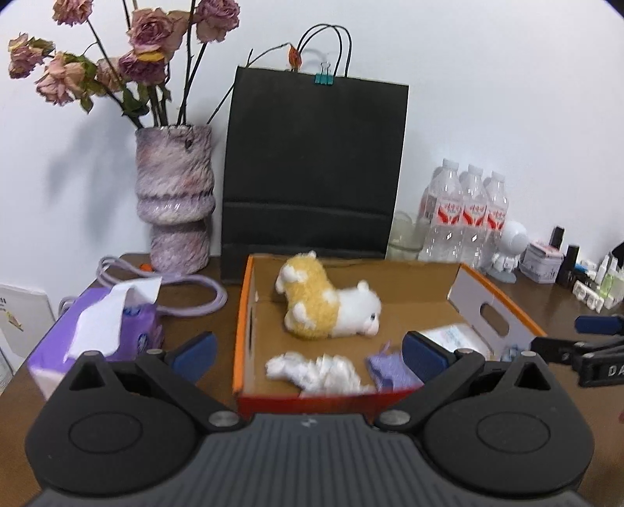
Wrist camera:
distance from camera to the crumpled white tissue near 316,371 (inches): 9.4
nearer of the black paper bag near 312,172 and the purple tissue box near 97,332: purple tissue box
the point at 438,68 distance to camera (inches): 17.0
viewer distance to the white labelled pack near 453,338 (inches): 11.3
farther object (the point at 273,230 | the yellow-and-white plush alpaca near 324,302): point at 273,230
which nearer the purple cloth near 390,365 vs the point at 110,266: purple cloth near 390,365
the point at 435,352 depth (from camera) (inches): 4.2
the crumpled white tissue near 316,371 ↔ the purple tissue box near 97,332 distance (inches): 7.5
